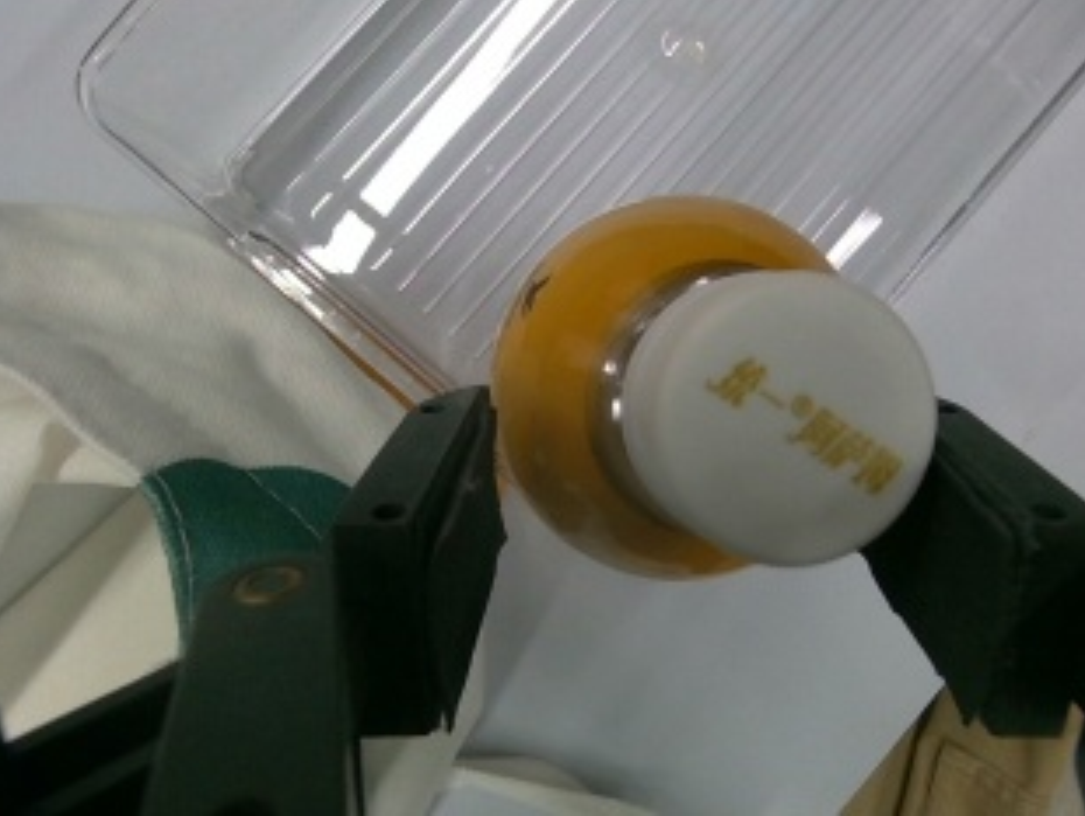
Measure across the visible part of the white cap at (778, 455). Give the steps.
Real span ≈ 2.9 cm
Endpoints: (778, 271), (778, 562)
Apparent span = 562 - 271 = 291 px
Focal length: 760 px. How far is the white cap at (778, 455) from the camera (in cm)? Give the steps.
Distance from the camera = focal length · real span / apparent span = 760 · 2.9 / 291 = 7.6 cm
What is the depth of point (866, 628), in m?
0.267
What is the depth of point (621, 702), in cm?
25.5
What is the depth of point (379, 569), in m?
0.071
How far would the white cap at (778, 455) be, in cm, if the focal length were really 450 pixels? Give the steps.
Distance from the camera = focal length · real span / apparent span = 450 · 2.9 / 291 = 4.5 cm
